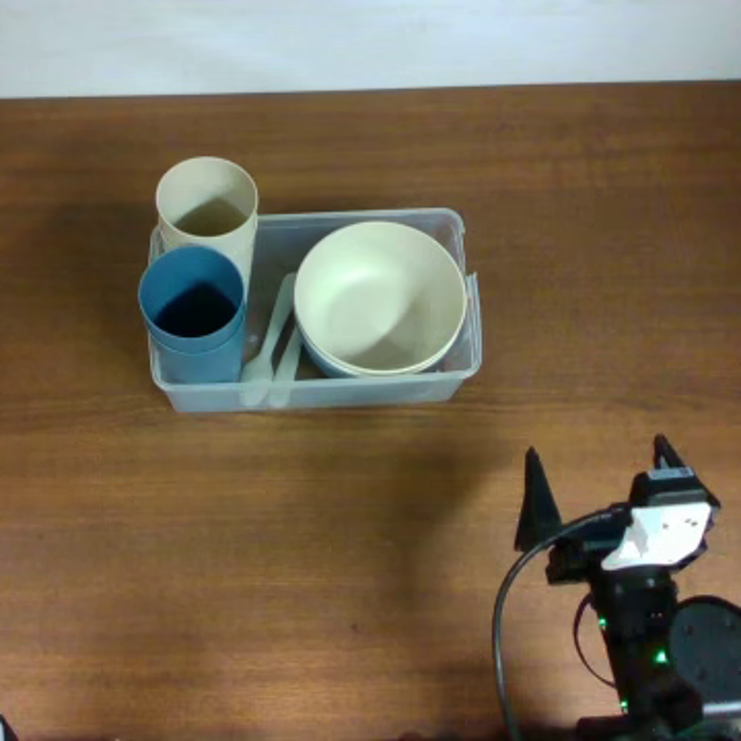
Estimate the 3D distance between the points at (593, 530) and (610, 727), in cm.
15.6
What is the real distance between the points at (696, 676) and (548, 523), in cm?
14.8
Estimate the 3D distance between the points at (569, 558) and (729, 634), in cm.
12.2
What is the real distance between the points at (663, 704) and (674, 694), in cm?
1.9
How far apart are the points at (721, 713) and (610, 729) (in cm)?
15.9
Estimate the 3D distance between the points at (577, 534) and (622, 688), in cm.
10.8
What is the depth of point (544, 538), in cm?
69.1
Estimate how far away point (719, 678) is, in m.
0.562
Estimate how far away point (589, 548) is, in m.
0.672
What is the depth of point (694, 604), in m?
0.585
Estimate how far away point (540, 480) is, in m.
0.711
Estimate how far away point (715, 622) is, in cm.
57.9
